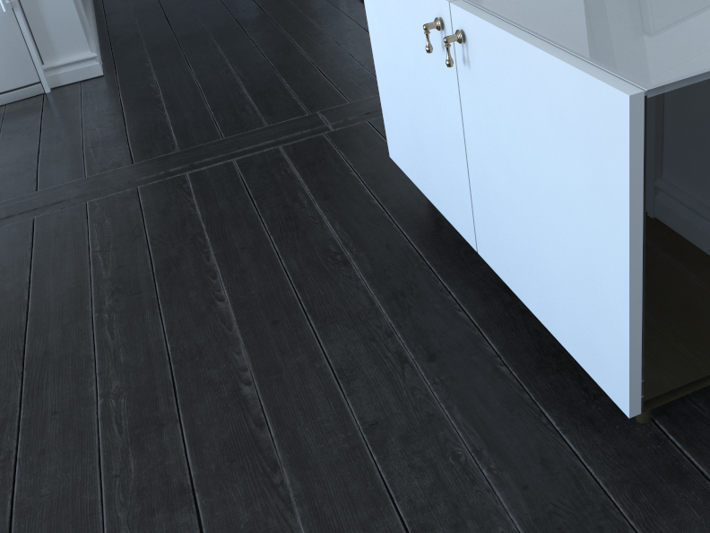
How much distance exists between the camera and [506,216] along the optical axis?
1.62m

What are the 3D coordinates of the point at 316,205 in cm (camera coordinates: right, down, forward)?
(-12, -19, 244)

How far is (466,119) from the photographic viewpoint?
166 centimetres

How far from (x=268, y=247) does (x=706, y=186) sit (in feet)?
25.1

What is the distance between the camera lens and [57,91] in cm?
378

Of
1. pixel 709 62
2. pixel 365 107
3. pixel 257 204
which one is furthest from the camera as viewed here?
pixel 709 62

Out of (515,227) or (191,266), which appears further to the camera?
(191,266)

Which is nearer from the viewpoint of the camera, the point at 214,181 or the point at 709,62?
the point at 214,181

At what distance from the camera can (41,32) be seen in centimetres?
370

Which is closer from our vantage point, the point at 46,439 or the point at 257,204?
the point at 46,439

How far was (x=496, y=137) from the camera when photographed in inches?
60.5

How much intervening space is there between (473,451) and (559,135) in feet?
2.10

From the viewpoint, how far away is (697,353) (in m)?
8.74

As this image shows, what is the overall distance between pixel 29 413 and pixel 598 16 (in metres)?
6.43

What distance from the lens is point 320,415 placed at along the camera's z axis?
170cm

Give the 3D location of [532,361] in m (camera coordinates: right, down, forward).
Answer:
(0.38, 0.20, 1.72)

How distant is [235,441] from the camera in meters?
1.68

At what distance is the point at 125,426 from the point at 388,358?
0.59 metres

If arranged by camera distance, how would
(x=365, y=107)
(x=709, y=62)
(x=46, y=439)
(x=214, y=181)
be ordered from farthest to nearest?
(x=709, y=62)
(x=365, y=107)
(x=214, y=181)
(x=46, y=439)

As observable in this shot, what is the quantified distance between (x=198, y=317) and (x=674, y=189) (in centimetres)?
778

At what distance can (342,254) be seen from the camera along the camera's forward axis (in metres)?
2.19

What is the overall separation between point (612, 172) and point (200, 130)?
86.9 inches

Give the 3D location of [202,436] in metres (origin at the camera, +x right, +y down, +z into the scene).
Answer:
(-0.32, 0.35, 1.71)
